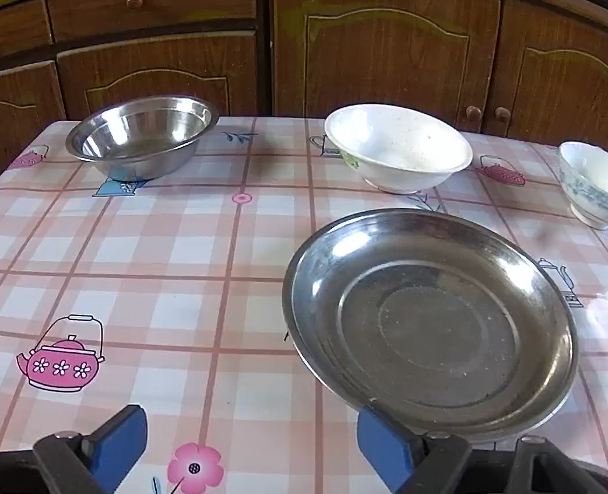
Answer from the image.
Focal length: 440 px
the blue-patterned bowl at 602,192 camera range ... 37.9 centimetres.
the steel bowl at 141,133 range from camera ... 48.1 centimetres.
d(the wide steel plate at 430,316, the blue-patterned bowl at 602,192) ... 26.2 centimetres.
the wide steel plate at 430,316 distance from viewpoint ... 30.6 centimetres.
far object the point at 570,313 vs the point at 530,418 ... The point at 570,313.
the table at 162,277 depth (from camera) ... 32.7 centimetres.
